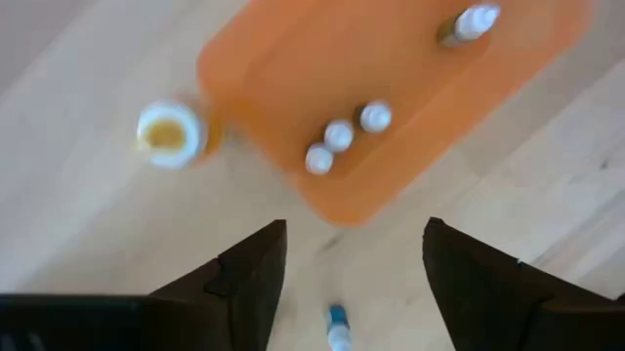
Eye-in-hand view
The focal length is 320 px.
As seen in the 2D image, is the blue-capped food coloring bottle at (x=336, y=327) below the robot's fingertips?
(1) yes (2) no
1

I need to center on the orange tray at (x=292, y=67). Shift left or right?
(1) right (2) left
2

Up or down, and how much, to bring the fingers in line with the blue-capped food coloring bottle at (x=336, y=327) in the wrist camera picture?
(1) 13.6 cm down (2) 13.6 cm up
1

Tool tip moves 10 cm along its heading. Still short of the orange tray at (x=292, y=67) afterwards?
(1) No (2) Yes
2

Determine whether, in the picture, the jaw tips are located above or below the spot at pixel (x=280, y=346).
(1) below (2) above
2

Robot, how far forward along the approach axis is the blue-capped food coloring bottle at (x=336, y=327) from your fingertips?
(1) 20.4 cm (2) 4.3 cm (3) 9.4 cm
3

